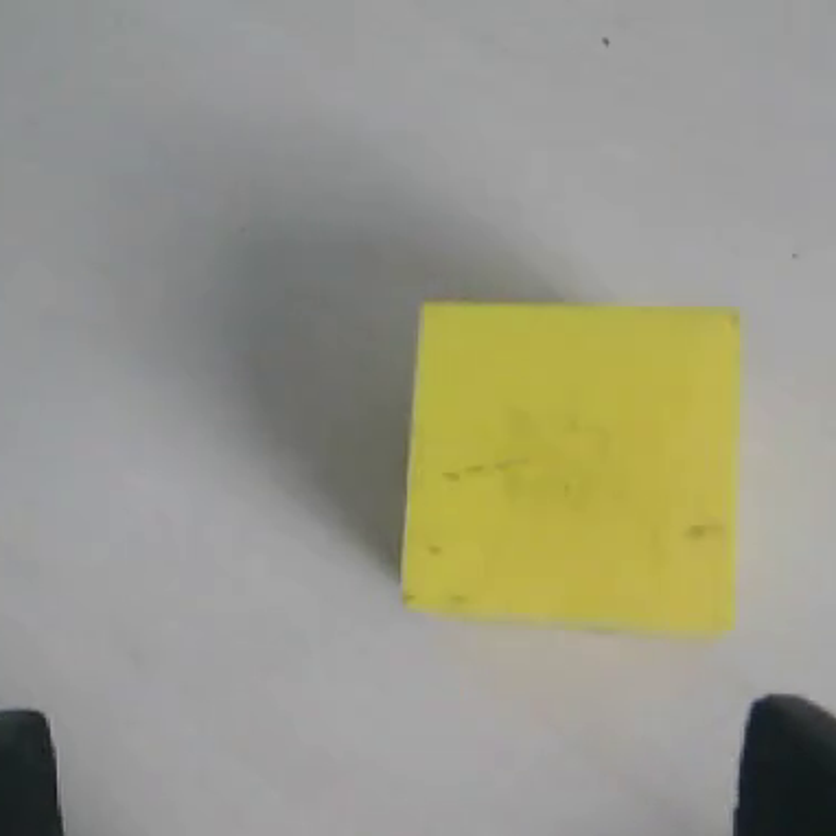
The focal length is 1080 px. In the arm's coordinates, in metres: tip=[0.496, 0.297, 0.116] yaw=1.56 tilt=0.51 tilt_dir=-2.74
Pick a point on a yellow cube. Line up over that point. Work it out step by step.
Yellow cube: at (572, 458)
Where the gripper would land: (509, 690)
Error right in the image ≈ 0.016 m
Error up in the image ≈ 0.048 m
Image right, in the arm's axes = (cos(yaw), sin(yaw)) = (cos(1.56), sin(1.56)) = (0.011, 1.000)
Image up, in the arm's axes = (-sin(yaw), cos(yaw)) = (-1.000, 0.011)
Move = error right · image right + error up · image up = 0.016 · (0.011, 1.000) + 0.048 · (-1.000, 0.011) = (-0.048, 0.017) m
Goal = tip + move = (0.496, 0.297) + (-0.048, 0.017) = (0.448, 0.314) m
Distance to move = √((-0.048)² + 0.017²) = 0.051 m
Lined up already (within 0.02 m)? 0.051 ≥ 0.02, so no
